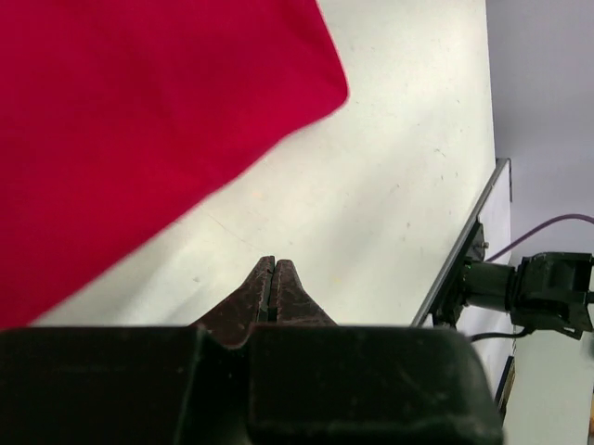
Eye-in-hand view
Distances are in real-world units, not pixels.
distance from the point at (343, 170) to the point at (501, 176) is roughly 0.491 m
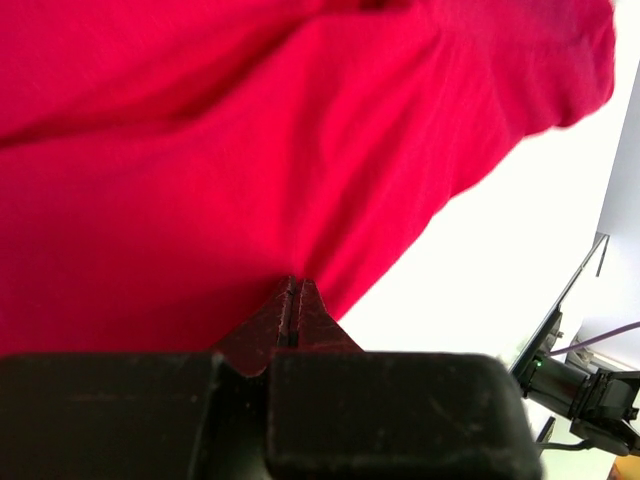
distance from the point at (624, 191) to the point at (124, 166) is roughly 0.707 m
